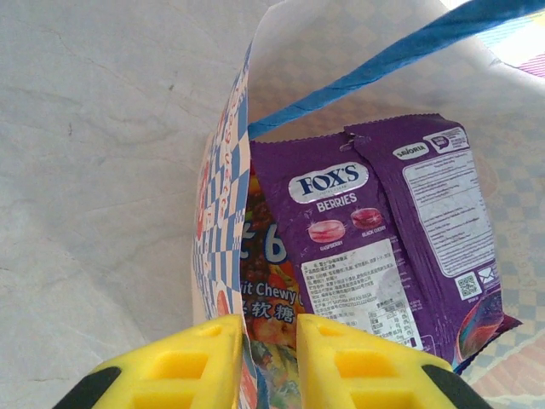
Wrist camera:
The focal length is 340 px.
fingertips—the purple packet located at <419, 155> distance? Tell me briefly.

14.0 cm from the fingertips.

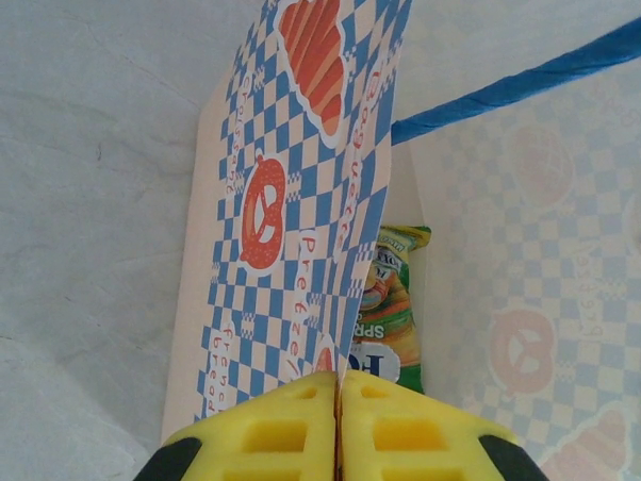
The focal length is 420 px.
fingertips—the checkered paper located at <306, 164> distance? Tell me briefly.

7.3 cm from the fingertips.

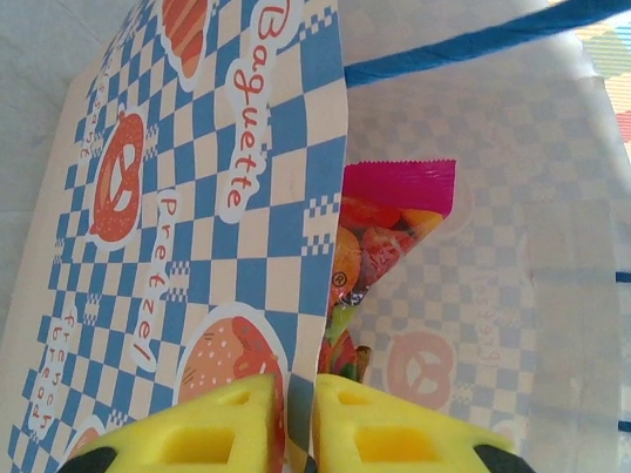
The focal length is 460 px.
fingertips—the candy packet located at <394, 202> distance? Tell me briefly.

14.5 cm from the fingertips.

